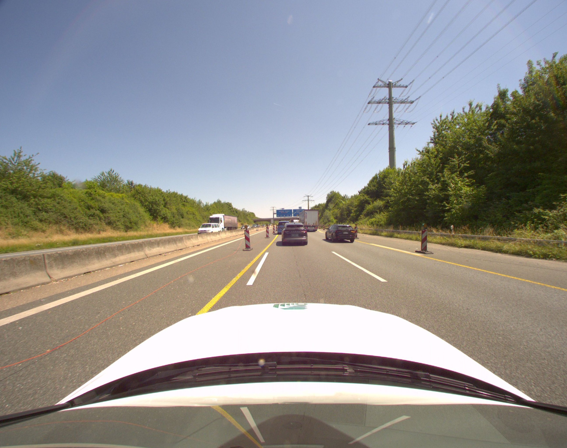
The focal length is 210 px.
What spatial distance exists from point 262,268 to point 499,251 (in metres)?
12.2

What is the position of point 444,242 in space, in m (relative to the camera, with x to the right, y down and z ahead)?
(11.10, 1.38, 14.98)

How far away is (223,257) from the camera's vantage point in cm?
973

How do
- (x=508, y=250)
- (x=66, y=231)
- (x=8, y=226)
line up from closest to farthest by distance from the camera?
1. (x=508, y=250)
2. (x=8, y=226)
3. (x=66, y=231)

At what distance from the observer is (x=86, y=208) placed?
3341 cm

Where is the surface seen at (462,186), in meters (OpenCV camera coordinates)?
(14.03, -2.89, 17.03)

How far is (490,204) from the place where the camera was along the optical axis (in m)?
16.3

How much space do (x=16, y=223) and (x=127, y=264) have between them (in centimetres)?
2684

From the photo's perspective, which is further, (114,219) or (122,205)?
(122,205)

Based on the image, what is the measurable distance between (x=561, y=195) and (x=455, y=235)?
5195 millimetres

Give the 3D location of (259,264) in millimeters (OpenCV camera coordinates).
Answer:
(-1048, 1557, 8104)

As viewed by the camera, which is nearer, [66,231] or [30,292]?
[30,292]

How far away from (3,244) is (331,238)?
27821 millimetres

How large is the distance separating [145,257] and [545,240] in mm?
17768

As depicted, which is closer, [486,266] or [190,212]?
[486,266]

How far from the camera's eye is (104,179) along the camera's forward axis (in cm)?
4686

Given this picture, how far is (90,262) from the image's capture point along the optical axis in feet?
23.4

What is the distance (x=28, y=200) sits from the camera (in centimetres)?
2581

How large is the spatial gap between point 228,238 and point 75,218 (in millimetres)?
23565

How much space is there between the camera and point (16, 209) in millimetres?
23667

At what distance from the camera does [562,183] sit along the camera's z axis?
12453 mm

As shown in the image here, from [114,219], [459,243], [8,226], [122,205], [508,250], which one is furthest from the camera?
[122,205]

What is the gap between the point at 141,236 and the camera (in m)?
35.0
